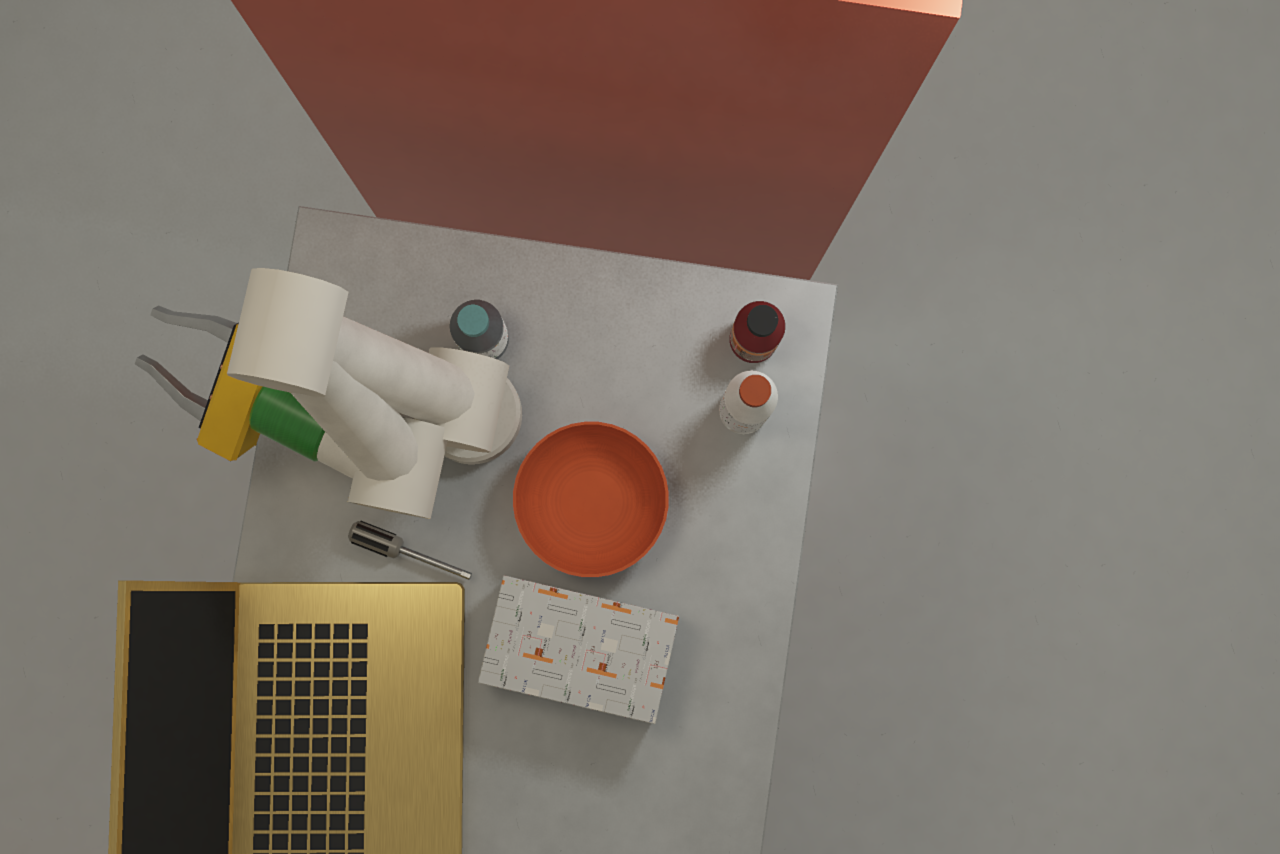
**Question:** What's the depth of the screwdriver @ (393, 546) in this frame in m? Leave out the unit.
**Answer:** 1.5

**Question:** Estimate the camera's range to the box @ (578, 649). In m, please. Leave out the unit.
**Answer:** 1.5

**Question:** Need the camera-distance difference: the surface at (983, 765) minus the bottle @ (748, 402). In m, please. Leave out the unit.
**Answer:** 1.0

**Question:** which is deeper the surface at (214, 577) or the surface at (706, 661)
**Answer:** surface at (214, 577)

